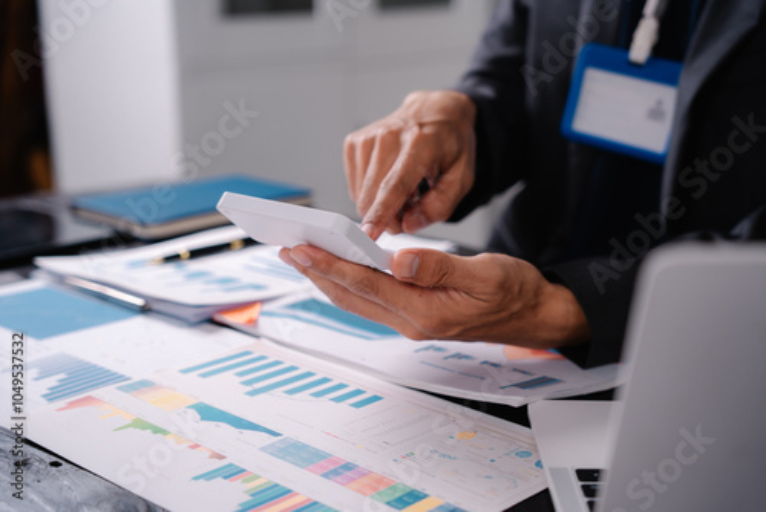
If I'm looking through this camera, how far away is the blue notebook at (180,203)? I need it in inches. Answer in JSON.
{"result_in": 43.5}
Estimate the distance between the camera and the pen at (204,250). I need it in inches. Answer in JSON.
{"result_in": 40.2}
Estimate the distance between the camera and the white paper at (423,357). I need it in inches. Answer in JSON.
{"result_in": 32.2}
